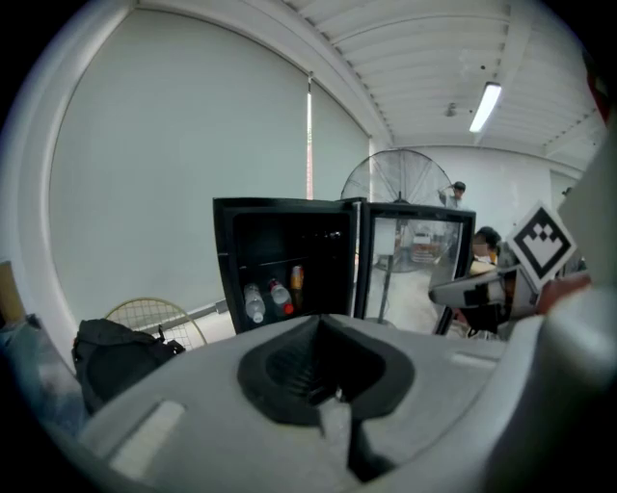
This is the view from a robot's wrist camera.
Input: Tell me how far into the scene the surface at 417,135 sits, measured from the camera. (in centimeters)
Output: 212.8 cm
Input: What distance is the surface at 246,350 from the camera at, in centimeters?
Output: 6.3 cm
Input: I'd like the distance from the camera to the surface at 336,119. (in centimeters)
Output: 137.2 cm
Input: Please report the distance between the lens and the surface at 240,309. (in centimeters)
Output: 29.1 cm
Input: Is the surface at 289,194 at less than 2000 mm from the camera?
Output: Yep
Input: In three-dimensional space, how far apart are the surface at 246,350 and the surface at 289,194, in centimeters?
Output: 114.4 cm
